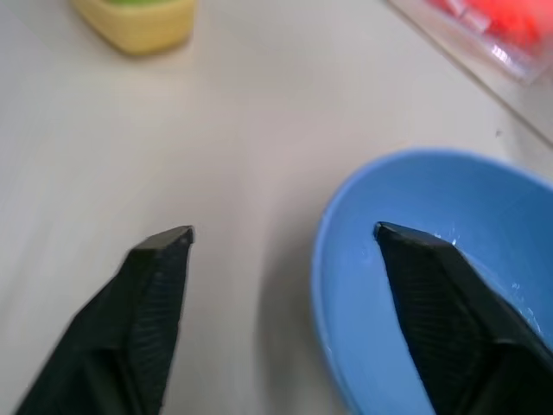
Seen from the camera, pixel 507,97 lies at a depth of 28.0 cm.
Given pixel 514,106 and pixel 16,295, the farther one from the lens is pixel 514,106.
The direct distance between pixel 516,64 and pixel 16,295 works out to 39.5 cm.
